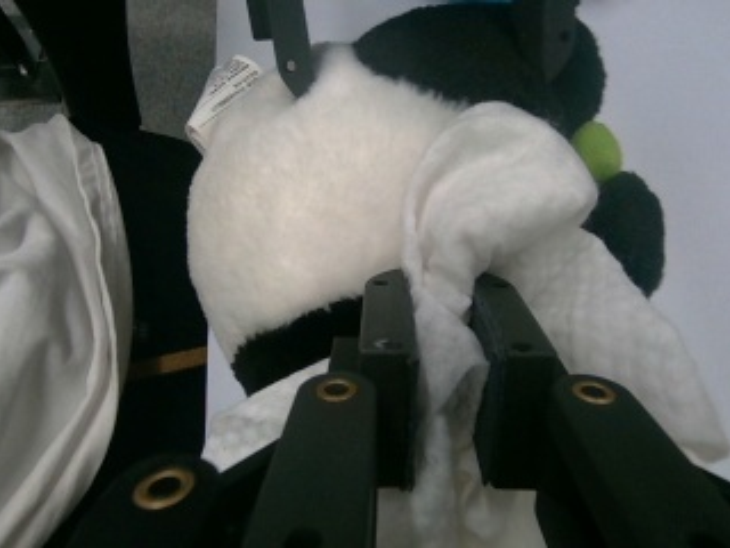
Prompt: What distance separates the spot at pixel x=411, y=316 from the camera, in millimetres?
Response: 83

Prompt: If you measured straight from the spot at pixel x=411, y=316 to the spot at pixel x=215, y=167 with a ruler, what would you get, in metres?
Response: 0.09

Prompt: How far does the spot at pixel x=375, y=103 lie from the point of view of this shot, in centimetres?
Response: 13

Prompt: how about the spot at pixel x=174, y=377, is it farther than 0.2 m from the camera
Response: Yes.

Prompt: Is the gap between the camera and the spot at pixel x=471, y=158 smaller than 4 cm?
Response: No.

